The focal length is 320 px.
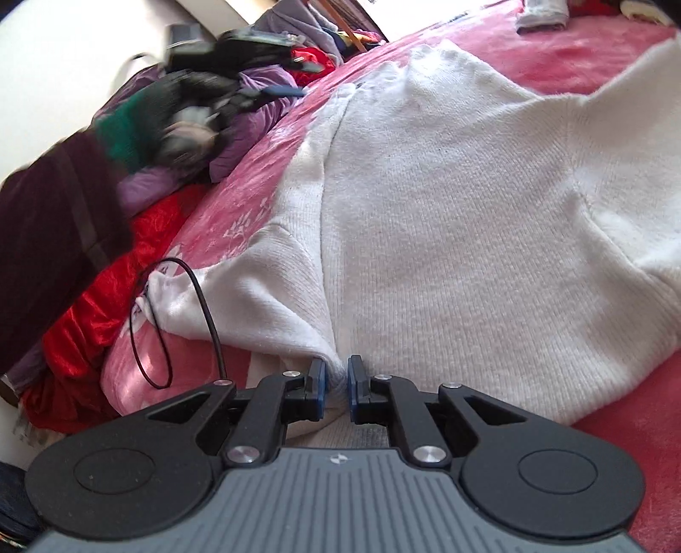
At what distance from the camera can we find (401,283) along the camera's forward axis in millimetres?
172

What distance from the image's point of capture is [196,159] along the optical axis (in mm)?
247

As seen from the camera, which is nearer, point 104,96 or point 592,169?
point 592,169

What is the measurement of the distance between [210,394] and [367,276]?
128mm

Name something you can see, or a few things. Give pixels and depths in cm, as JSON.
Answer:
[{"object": "white knit sweater", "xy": [447, 204], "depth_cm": 18.2}]

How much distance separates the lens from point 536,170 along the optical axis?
0.148 m

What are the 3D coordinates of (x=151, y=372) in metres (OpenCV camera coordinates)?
(-0.227, 0.103, 0.327)

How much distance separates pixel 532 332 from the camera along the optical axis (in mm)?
109

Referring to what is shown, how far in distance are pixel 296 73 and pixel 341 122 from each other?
0.794 m

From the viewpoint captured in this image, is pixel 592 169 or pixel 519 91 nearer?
pixel 592 169

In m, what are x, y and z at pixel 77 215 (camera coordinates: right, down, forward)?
(-0.201, -0.056, 0.178)

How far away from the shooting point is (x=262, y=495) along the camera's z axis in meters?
0.045

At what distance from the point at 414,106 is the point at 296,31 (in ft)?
4.263

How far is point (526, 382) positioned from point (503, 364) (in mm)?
13

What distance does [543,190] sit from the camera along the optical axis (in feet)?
0.458

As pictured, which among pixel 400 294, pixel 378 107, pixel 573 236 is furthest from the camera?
pixel 378 107

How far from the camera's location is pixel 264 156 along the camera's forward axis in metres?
0.589

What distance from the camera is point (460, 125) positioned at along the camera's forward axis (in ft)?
0.711
